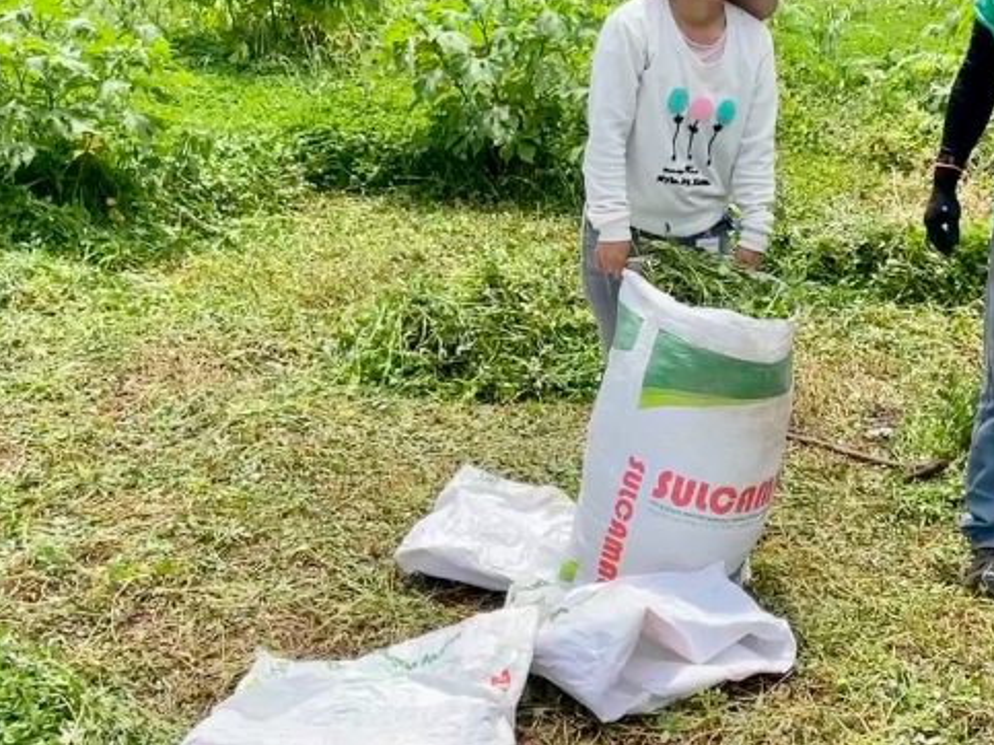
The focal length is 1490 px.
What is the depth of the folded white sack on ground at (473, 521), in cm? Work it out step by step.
Edges: (410, 529), (564, 559)
Real size ≈ 32.8 cm
Size in pixels = sqrt((564 - 410)^2 + (559 - 529)^2) = 157 px
Distance = focal length * real size / size in pixels = 1490 * 32.8 / 157 = 311.3 cm
